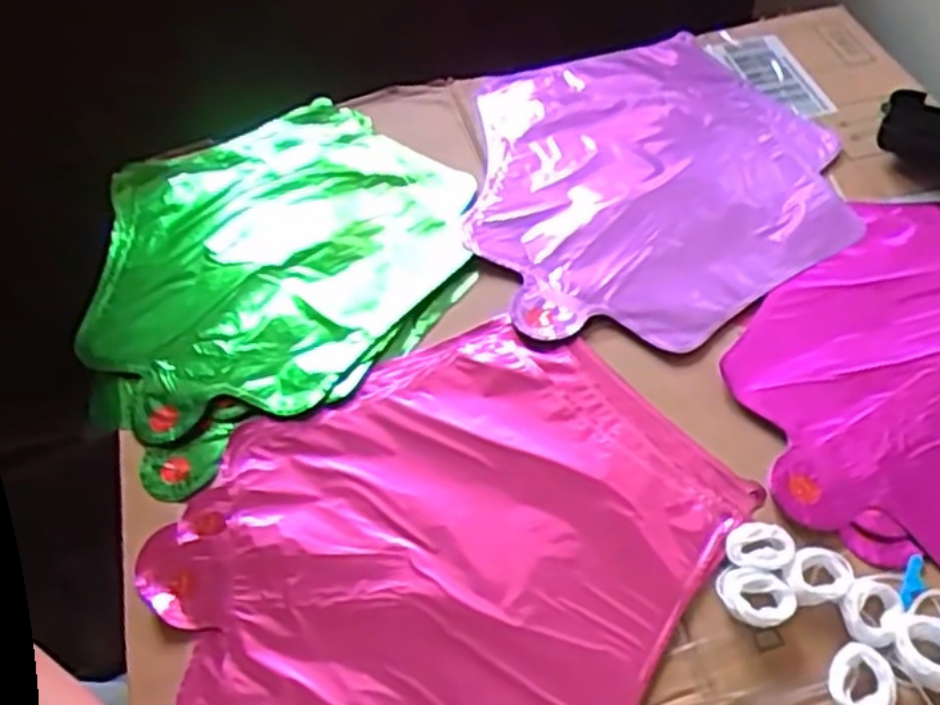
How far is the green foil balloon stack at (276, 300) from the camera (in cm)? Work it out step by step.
Opposite edges: (95, 416), (473, 175)
Physical size ≈ 28.4 cm
Apparent size = √((473 − 95)² + (416 − 175)²) = 448 px
Focal length ≈ 840 px
Distance from the camera = focal length × physical size ÷ apparent size = 840 × 28.4 ÷ 448 = 53.2 cm
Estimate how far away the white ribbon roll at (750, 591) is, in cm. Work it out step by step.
Opposite edges: (718, 596), (796, 597)
Physical size ≈ 3.5 cm
Apparent size = √((796 − 718)² + (597 − 596)²) = 78 px
Distance from the camera = focal length × physical size ÷ apparent size = 840 × 3.5 ÷ 78 = 37.7 cm
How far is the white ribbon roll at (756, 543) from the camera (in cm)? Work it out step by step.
Opposite edges: (725, 540), (796, 551)
Physical size ≈ 3.3 cm
Apparent size = √((796 − 725)² + (551 − 540)²) = 72 px
Distance from the camera = focal length × physical size ÷ apparent size = 840 × 3.3 ÷ 72 = 38.5 cm
